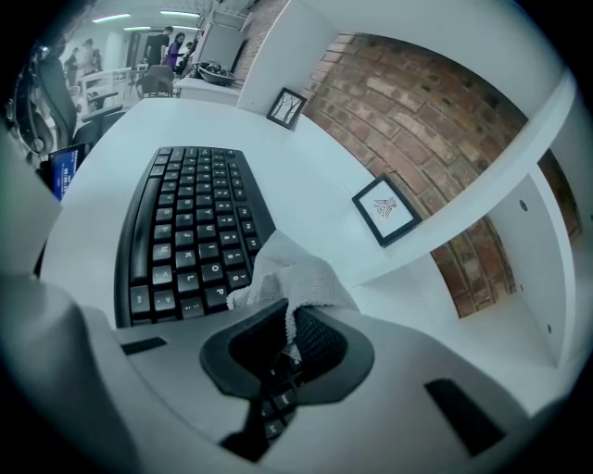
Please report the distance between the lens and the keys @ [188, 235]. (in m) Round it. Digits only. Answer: 0.11
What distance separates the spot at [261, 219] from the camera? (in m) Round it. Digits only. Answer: 0.15
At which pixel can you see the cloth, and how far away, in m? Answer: [295, 274], 0.12 metres
